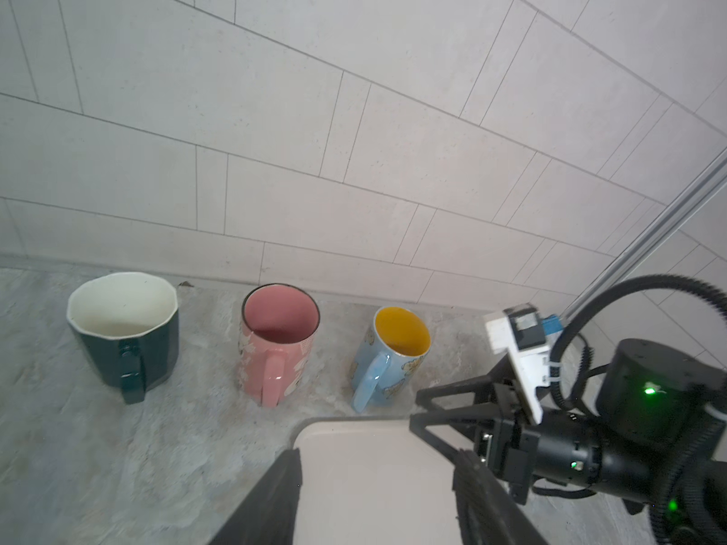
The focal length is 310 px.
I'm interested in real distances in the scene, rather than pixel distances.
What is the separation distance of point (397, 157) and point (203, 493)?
1.508 feet

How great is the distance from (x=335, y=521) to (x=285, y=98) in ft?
1.525

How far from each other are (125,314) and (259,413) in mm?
183

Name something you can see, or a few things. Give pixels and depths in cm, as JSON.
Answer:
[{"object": "dark green mug", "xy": [124, 339], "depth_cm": 27.7}]

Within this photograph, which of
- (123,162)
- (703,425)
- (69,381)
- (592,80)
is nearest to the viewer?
(703,425)

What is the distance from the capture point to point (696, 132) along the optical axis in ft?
1.745

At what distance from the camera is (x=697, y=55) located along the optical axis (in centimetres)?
44.8

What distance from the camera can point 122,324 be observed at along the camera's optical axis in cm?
34.9

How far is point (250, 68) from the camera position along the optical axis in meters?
0.373

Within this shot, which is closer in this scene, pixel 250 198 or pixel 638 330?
pixel 250 198

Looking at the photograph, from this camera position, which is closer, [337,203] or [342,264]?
[337,203]

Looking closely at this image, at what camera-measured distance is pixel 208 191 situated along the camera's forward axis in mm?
449

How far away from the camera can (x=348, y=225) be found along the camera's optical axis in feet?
1.729

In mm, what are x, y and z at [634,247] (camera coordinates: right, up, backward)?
(635, 54, -686)

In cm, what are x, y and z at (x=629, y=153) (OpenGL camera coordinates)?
(47.8, 19.8, -53.5)

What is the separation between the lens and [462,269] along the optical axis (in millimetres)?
645

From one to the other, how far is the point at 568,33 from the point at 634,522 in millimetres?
667

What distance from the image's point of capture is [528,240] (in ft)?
2.060
